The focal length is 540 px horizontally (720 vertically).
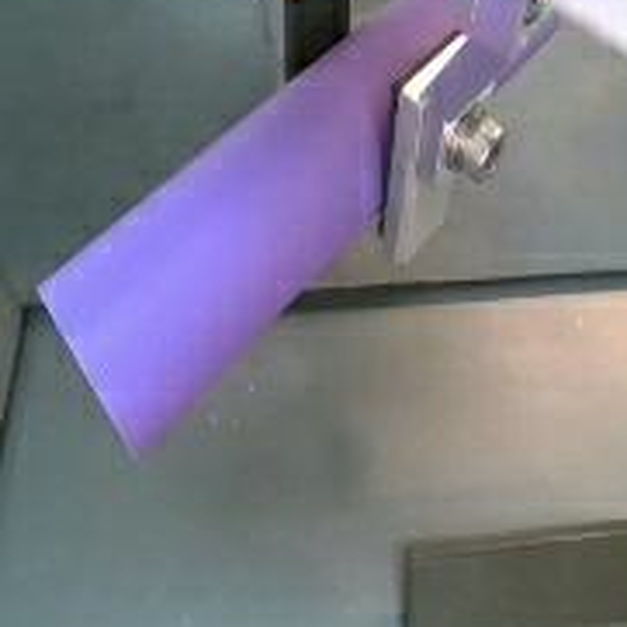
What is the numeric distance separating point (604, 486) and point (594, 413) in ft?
0.10

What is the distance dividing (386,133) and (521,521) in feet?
0.69

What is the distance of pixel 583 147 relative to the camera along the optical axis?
1.052ft

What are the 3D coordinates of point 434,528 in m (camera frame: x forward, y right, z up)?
(0.283, 0.063, -0.083)

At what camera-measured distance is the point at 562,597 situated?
0.26 m

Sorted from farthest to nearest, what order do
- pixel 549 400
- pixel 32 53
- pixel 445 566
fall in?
pixel 549 400 > pixel 32 53 > pixel 445 566

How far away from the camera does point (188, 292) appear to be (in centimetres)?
11.4

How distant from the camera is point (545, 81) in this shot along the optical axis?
0.31 meters

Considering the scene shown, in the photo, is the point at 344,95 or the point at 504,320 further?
the point at 504,320

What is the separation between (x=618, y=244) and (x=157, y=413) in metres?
0.32

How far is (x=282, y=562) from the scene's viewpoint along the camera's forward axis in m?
0.28

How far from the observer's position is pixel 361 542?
0.28 meters

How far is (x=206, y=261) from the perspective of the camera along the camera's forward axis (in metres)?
0.12

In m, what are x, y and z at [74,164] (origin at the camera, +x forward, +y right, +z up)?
(0.301, -0.133, 0.062)

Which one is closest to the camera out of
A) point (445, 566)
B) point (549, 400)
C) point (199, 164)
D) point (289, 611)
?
point (199, 164)

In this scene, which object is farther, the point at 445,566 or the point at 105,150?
the point at 105,150

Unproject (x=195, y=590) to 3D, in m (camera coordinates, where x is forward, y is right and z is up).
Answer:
(0.269, -0.057, -0.101)

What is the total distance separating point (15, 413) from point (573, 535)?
0.29 meters

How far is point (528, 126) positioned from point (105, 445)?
0.28 metres

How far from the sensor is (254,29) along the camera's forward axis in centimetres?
29.4

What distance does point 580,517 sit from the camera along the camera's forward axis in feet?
0.94

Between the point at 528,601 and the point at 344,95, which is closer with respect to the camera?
the point at 344,95

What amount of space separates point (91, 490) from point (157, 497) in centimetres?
3.4
